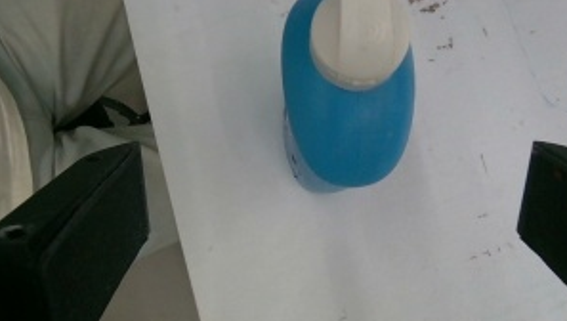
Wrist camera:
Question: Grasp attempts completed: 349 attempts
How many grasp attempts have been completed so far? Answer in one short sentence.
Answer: So far, 349 grasp attempts have been completed.

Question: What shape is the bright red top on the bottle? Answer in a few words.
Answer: The top is white, not red

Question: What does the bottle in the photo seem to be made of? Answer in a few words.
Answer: Smooth, opaque plastic

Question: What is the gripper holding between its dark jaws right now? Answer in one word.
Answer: Nothing

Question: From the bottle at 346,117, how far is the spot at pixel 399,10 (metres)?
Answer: 0.041

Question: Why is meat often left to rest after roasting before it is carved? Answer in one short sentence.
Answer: Resting helps the meat keep its juices when it is cut.

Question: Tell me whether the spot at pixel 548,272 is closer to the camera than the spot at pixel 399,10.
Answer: No

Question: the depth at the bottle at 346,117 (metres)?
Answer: 0.150

